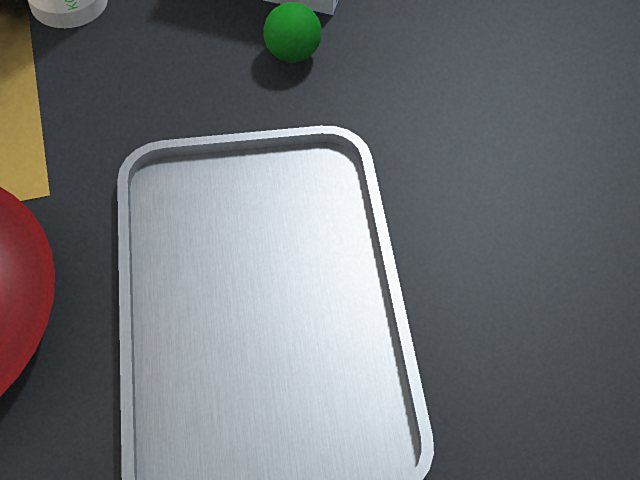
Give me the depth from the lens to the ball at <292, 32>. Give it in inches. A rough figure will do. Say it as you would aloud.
twenty-three inches
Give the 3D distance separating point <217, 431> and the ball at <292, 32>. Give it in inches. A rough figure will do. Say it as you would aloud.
eleven inches
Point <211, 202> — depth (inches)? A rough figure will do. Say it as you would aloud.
twenty-one inches
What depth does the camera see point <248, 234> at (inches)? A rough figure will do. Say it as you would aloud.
twenty-one inches
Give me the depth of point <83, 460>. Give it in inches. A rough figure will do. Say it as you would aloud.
eighteen inches
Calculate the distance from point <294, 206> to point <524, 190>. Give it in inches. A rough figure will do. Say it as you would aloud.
six inches
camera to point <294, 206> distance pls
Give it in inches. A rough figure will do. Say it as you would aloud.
twenty-one inches
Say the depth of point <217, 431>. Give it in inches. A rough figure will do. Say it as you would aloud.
eighteen inches
